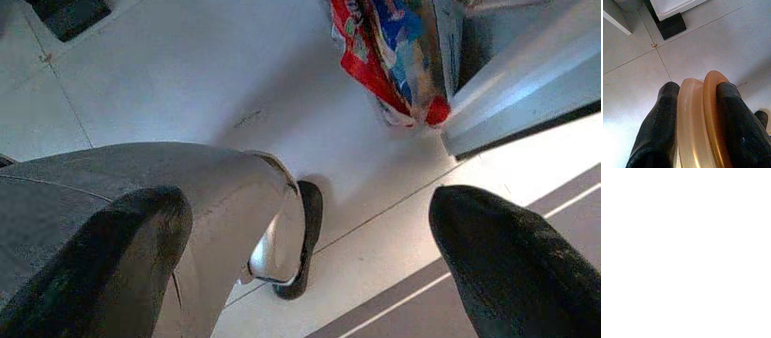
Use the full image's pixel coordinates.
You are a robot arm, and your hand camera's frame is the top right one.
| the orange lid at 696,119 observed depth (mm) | 76 |
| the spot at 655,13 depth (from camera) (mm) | 495 |
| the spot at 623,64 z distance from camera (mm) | 621 |
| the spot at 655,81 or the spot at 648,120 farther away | spot at 655,81 |
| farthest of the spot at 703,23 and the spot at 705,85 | spot at 703,23 |
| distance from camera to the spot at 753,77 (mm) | 620 |
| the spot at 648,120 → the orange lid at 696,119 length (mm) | 25 |
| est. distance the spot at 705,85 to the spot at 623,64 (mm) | 609 |
